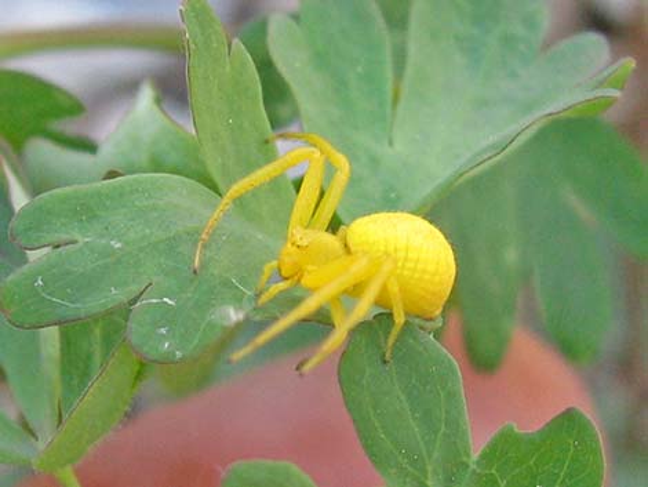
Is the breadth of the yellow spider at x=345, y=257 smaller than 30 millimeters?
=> Yep.
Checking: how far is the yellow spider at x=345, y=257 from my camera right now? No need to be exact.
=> 0.08 meters.
